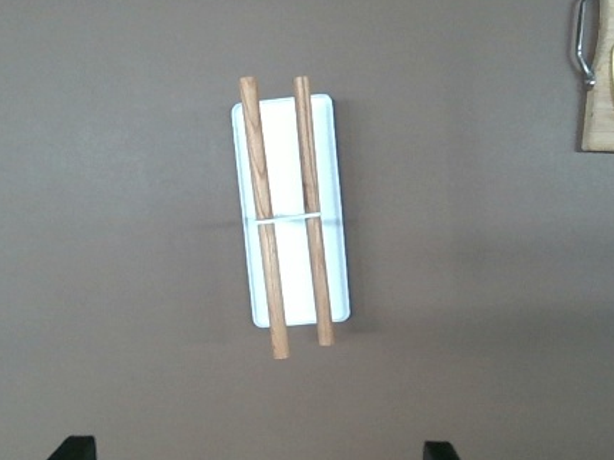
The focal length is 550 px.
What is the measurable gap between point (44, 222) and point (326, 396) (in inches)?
14.60

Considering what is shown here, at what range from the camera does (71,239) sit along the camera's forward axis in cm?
61.0

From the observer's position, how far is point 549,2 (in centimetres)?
57.7

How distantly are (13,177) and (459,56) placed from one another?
499mm

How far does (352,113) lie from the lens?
0.591 meters

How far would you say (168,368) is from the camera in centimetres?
61.6

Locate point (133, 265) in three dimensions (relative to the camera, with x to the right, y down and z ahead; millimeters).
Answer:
(-194, 40, 610)

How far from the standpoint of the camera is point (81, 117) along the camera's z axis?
0.601 m

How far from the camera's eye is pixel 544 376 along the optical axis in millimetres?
601

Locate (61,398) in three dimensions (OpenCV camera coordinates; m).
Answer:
(-0.285, 0.195, 0.622)

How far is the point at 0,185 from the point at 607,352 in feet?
2.275

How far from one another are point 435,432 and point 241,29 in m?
0.487

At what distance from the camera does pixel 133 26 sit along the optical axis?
0.593 m

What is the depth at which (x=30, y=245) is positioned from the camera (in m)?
0.612
